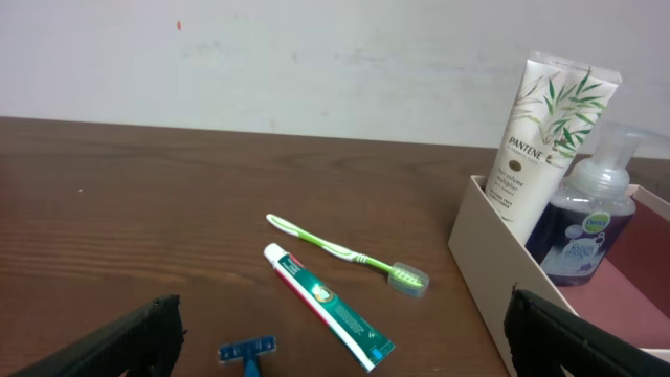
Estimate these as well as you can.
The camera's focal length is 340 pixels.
vertically in the picture, does the toothbrush seen at column 408, row 279 go down or up to reach the bottle seen at column 589, row 211? up
Seen from the wrist camera, is moving the tube seen at column 566, row 88 toward the toothbrush seen at column 408, row 279 a move to the right or to the left? left
To bring the bottle seen at column 589, row 211 to the toothbrush seen at column 408, row 279, is the motion to the right or to the left in the image? left
